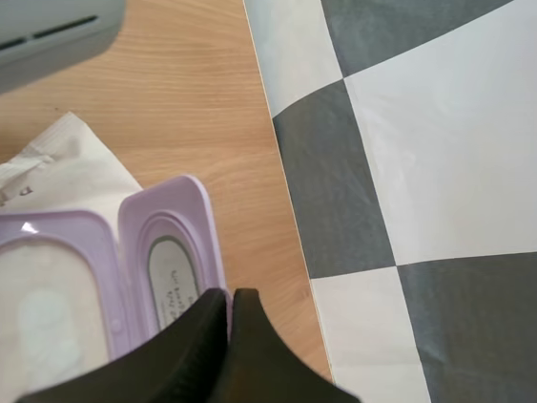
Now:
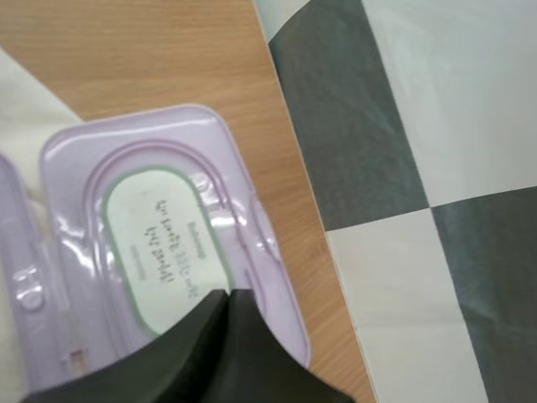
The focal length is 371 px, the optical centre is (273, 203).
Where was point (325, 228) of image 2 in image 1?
[310, 276]
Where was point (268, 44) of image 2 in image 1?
[272, 120]
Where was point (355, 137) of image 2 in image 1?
[339, 203]
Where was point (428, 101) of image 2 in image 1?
[397, 182]
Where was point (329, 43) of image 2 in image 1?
[322, 127]
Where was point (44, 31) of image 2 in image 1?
[105, 109]
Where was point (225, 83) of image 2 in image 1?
[236, 152]
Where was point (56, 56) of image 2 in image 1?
[112, 129]
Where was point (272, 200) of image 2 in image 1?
[268, 250]
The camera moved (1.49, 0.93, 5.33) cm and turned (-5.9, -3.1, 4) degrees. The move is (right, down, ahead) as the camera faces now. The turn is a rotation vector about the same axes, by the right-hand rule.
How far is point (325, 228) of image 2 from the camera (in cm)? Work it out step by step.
In image 1: (310, 276)
Lens distortion: small
Corrected for the turn = (310, 276) rotated by (5.9, 3.1, -4) degrees = (333, 234)
Disparity in x = 333 − 325 = 8 px, too small to triangulate
Depth ≈ 28.5 cm
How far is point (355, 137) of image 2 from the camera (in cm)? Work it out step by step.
In image 1: (339, 203)
Lens distortion: small
Corrected for the turn = (339, 203) rotated by (5.9, 3.1, -4) degrees = (359, 159)
Disparity in y = 159 − 137 = 22 px
Pixels from centre = 159 − 203 = -44 px
Depth = (focal length × move down − pixels from centre × move ahead) / disparity = (371 × 0.93 − (-44) × 5.33) / 22 = (345.03 − (-234.52)) / 22 = 579.55 / 22 = 26.3 cm
